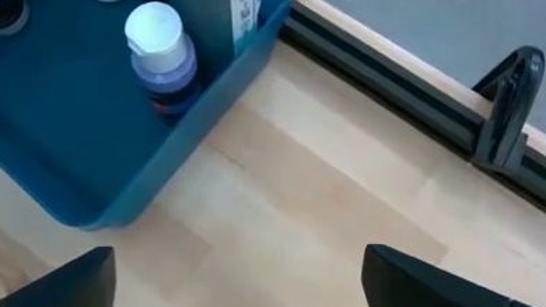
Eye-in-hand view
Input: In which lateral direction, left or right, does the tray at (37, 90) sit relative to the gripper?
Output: left
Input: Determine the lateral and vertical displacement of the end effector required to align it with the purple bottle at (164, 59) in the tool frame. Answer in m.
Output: 0.031 to the left, then 0.038 up
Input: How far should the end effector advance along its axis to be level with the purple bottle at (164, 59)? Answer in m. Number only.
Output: 0.131
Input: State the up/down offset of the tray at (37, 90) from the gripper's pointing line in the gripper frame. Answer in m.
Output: 0.009 up
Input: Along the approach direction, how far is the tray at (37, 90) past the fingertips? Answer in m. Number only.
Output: 0.232
